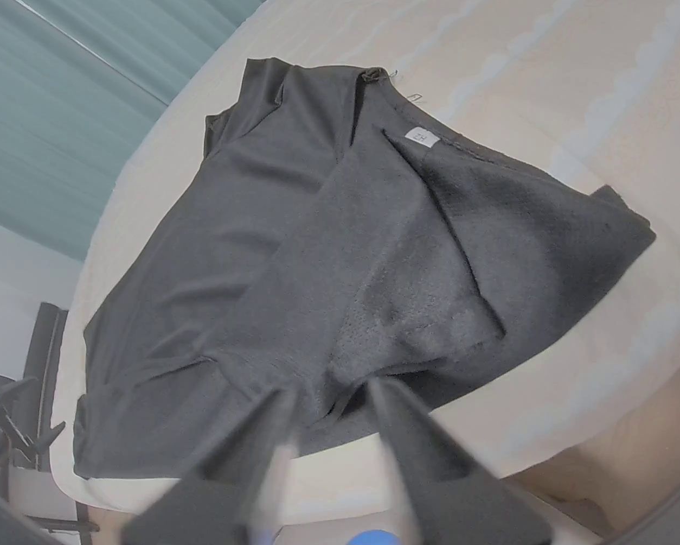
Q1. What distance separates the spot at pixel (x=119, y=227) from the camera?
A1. 60.1 centimeters.

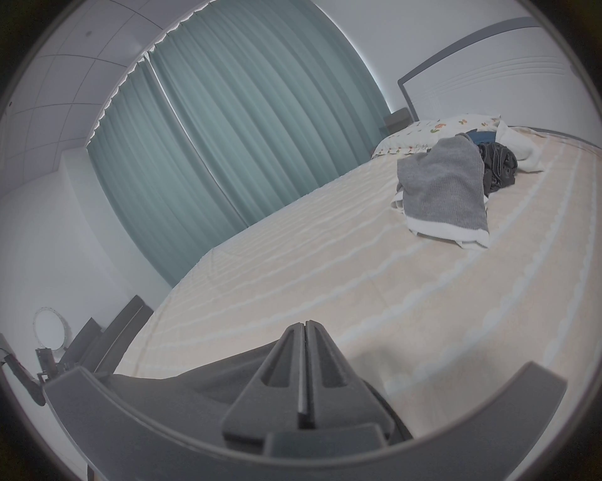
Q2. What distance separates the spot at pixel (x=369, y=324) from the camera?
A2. 17.1 centimeters.

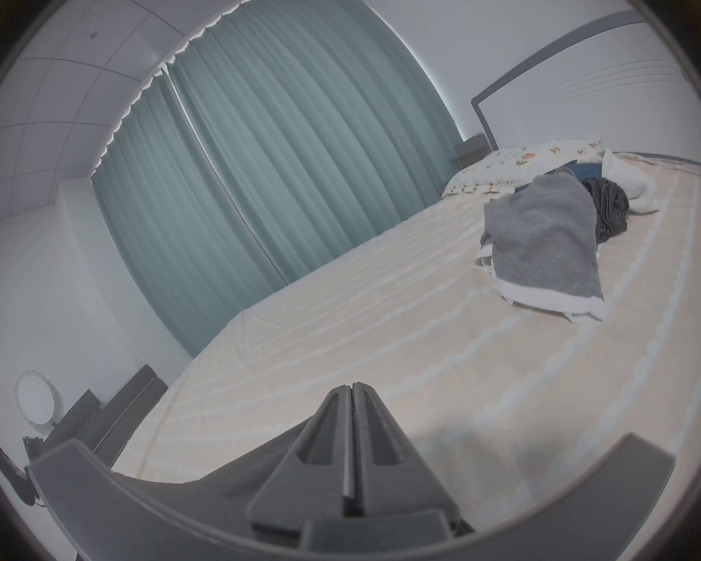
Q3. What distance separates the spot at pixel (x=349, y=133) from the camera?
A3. 118.4 centimeters.

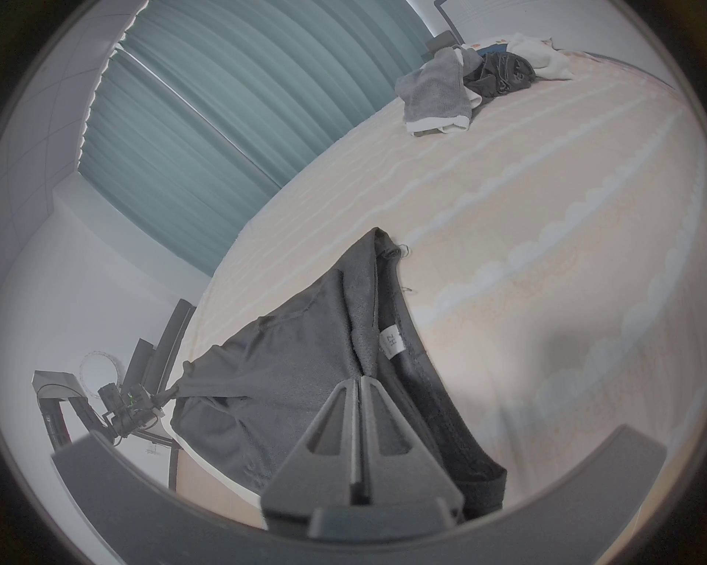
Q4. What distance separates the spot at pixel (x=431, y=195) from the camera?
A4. 18.2 centimeters.

